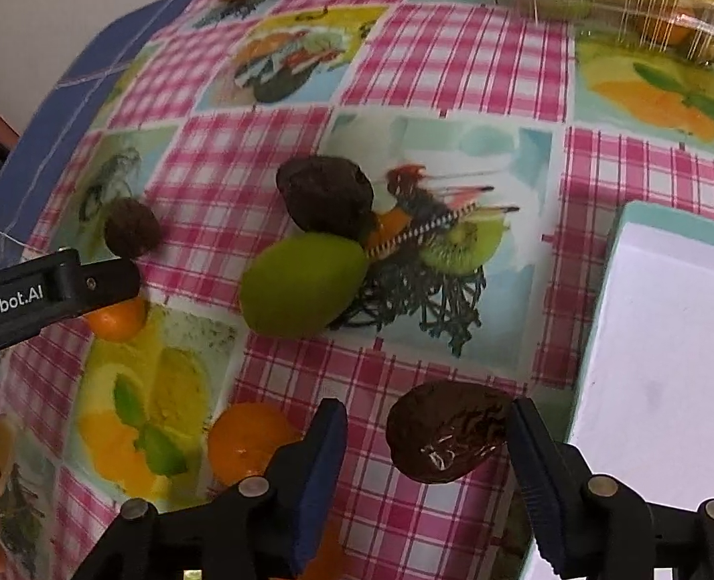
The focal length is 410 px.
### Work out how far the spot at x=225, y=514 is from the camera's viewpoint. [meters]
Its depth is about 0.067 m.

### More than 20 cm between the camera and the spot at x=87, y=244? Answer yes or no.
yes

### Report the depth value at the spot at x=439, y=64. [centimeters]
Around 20.6 cm.

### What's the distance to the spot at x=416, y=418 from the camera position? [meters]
Roughly 0.121 m.

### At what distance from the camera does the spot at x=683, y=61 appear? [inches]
6.5 in or so.

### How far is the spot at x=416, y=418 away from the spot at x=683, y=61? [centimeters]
Around 26.1 cm.

